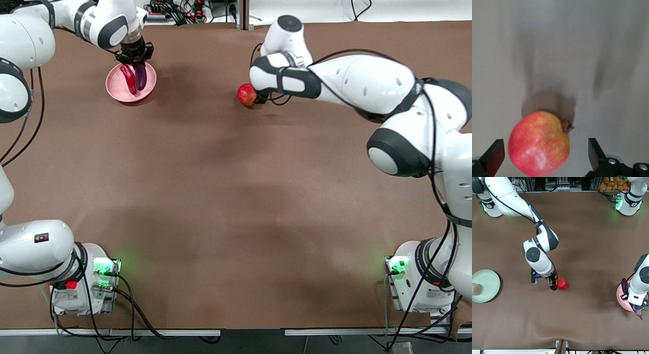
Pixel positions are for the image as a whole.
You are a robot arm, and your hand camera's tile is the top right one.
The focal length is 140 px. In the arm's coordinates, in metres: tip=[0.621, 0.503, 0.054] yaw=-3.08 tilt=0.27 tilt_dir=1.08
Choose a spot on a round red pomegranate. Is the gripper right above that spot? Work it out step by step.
Round red pomegranate: at (539, 143)
Where the gripper would land: (546, 141)
Error right in the image ≈ -0.005 m
Error up in the image ≈ 0.007 m
Image right, in the arm's axes = (cos(yaw), sin(yaw)) = (cos(-3.08), sin(-3.08)) = (-0.998, -0.062)
Image up, in the arm's axes = (-sin(yaw), cos(yaw)) = (0.062, -0.998)
Move = error right × image right + error up × image up = -0.005 × (-0.998, -0.062) + 0.007 × (0.062, -0.998) = (0.005, -0.007) m
Goal = tip + move = (0.621, 0.503) + (0.005, -0.007) = (0.626, 0.496) m
Distance to move = √(0.005² + (-0.007)²) = 0.009 m
Lined up (within 0.02 m)? 0.009 < 0.02, so yes
